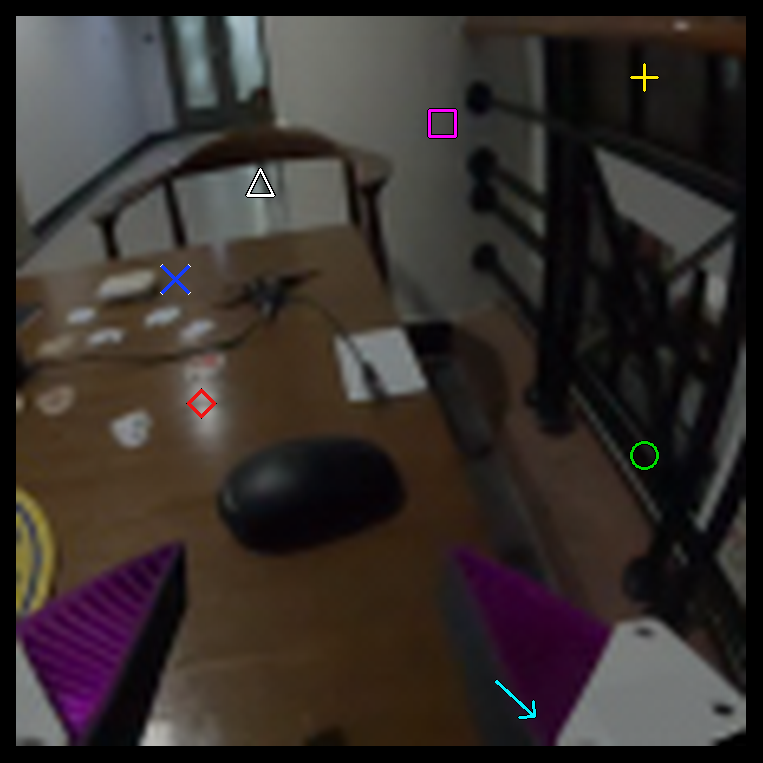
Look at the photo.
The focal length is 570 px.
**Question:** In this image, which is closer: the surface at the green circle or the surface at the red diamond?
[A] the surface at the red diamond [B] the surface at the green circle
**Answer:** A

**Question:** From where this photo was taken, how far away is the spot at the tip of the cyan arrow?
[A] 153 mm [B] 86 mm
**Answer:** B

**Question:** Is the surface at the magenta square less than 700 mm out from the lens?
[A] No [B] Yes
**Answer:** A

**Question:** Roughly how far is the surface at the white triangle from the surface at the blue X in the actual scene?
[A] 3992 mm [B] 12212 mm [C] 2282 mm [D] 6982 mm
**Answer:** A

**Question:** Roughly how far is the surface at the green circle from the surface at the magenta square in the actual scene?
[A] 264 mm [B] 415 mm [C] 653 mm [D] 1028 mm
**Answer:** D

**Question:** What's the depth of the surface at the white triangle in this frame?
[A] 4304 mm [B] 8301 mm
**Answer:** A

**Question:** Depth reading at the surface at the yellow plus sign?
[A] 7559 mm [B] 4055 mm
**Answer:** B

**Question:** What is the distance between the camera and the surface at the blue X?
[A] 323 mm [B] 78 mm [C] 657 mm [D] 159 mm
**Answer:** C

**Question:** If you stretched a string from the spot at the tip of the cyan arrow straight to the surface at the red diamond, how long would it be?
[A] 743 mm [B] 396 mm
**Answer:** B

